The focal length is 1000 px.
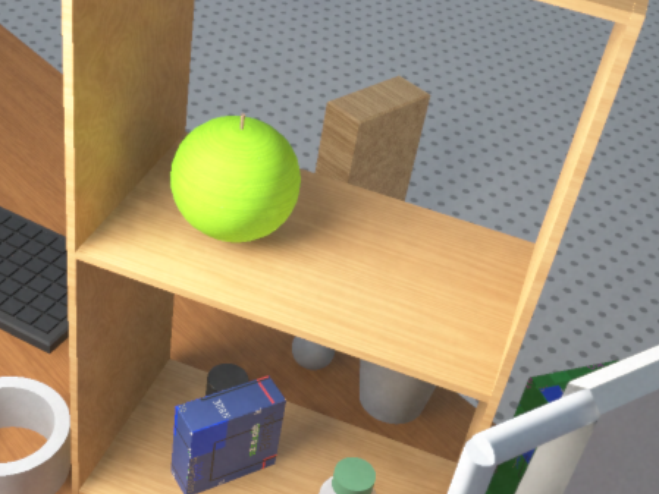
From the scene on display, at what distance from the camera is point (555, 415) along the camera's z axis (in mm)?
297

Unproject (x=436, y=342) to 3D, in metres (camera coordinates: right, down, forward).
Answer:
(0.065, 0.058, 0.609)

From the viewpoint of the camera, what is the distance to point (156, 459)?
808 mm

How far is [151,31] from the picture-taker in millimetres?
629

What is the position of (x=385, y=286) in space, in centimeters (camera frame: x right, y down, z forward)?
(3.6, 2.5, 64.2)

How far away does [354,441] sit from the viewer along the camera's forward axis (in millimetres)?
854

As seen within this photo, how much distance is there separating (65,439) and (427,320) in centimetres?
31.2

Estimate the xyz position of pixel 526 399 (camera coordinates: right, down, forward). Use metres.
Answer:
(0.133, 0.103, 0.676)

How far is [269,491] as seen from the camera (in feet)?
2.626

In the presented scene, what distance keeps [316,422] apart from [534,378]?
254 mm

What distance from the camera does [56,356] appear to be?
886 mm

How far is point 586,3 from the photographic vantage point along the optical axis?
43.4 cm

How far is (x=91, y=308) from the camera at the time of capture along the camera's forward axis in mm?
679

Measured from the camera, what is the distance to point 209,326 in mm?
945
